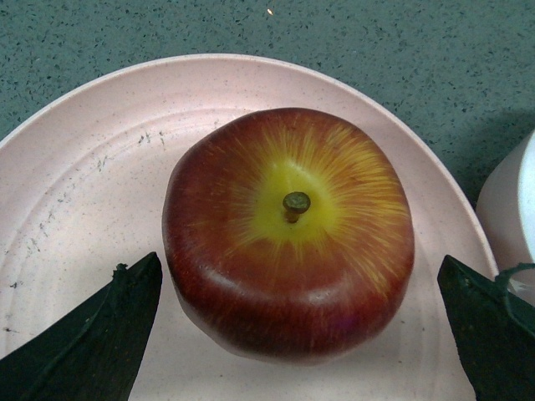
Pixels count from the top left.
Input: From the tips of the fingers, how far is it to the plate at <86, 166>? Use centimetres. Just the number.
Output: 11.4
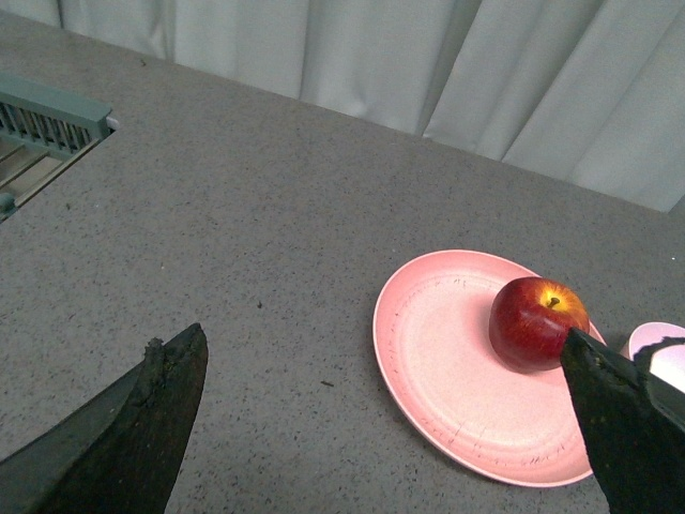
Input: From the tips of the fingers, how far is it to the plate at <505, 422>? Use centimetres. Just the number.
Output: 30.1
